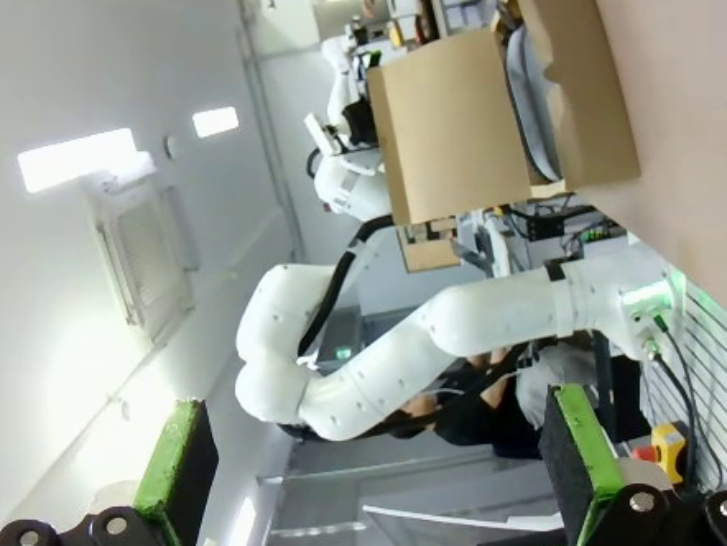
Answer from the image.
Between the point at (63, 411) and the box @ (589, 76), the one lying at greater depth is the point at (63, 411).
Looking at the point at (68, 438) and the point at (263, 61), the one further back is the point at (263, 61).
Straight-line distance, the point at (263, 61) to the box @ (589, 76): 552 cm.
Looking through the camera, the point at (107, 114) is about 281 cm away.
